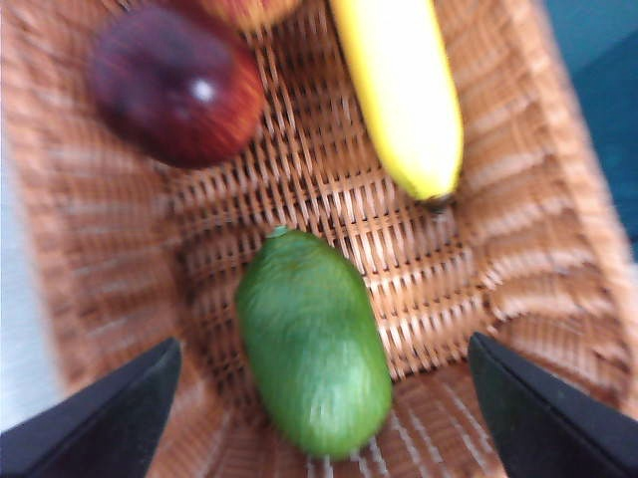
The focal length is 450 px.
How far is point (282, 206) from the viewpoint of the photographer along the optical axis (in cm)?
21.7

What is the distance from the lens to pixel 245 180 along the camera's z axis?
217mm

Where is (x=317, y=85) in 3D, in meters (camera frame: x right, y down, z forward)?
(-0.004, -0.076, 0.222)

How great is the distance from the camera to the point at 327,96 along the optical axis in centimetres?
22.2

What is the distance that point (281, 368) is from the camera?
15.9cm

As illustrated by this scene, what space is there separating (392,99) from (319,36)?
6.5cm

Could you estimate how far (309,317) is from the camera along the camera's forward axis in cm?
15.8

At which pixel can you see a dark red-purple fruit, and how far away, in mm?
[176, 84], 160 mm

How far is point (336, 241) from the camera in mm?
218

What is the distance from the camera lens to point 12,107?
0.527ft

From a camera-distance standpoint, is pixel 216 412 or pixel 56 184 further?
pixel 216 412

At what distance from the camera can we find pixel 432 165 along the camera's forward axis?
184 millimetres

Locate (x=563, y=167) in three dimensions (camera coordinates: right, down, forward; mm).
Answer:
(87, -26, 167)

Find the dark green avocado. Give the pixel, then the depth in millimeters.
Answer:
[314, 344], 156 millimeters

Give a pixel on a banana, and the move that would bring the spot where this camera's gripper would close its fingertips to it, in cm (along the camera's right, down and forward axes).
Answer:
(401, 90), offset (2.9, -9.0, 6.0)

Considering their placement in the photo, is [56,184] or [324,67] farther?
[324,67]

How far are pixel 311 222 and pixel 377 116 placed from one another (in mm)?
58

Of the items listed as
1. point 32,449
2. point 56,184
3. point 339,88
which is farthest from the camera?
point 339,88

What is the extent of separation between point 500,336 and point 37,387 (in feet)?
0.72
